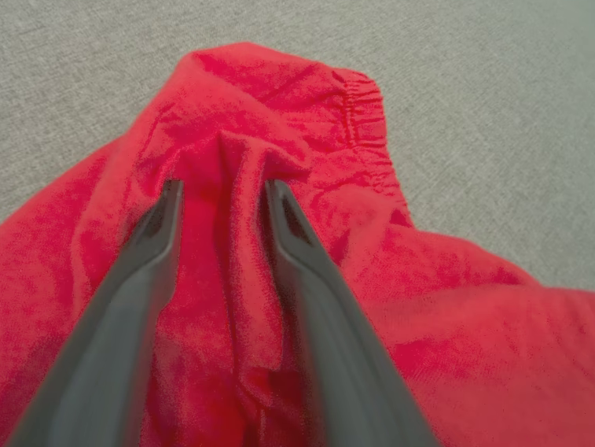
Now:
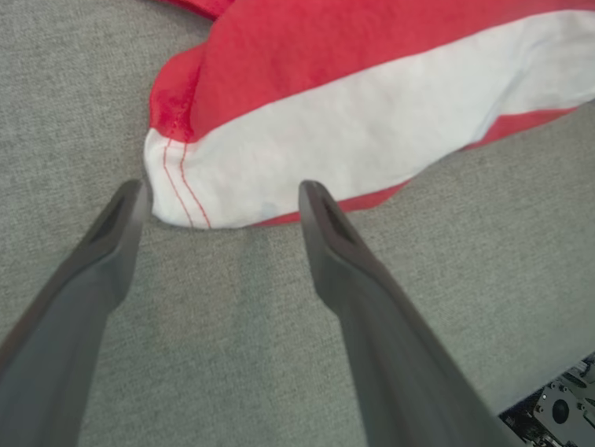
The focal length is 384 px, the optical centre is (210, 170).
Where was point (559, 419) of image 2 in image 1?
out of view
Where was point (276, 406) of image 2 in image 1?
out of view
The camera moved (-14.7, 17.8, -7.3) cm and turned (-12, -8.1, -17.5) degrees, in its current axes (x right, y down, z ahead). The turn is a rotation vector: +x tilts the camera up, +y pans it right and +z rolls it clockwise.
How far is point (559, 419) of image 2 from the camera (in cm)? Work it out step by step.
Same point in image 1: out of view, so can't triangulate
Depth: about 38.4 cm
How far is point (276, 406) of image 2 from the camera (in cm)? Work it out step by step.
Same point in image 1: out of view, so can't triangulate
Depth: about 13.8 cm
